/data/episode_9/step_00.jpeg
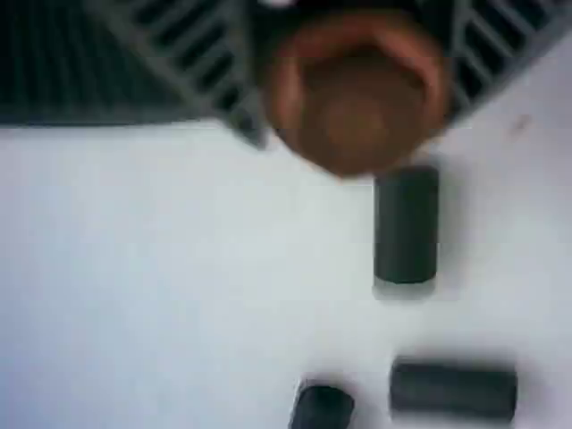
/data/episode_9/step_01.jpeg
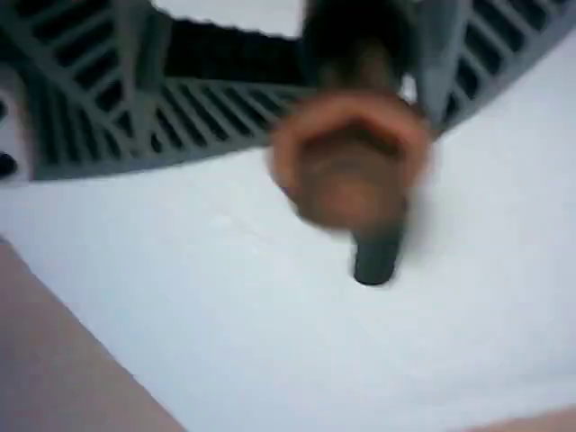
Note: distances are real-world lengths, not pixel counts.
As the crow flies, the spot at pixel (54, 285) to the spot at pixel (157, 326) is 64 millimeters.
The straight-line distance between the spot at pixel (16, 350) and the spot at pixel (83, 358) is 34 millimeters.
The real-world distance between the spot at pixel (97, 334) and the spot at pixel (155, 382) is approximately 43 millimeters.
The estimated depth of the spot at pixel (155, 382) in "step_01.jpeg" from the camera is 225 millimeters.
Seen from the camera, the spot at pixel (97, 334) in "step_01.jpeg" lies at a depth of 231 millimeters.
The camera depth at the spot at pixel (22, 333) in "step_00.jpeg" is 198 millimeters.
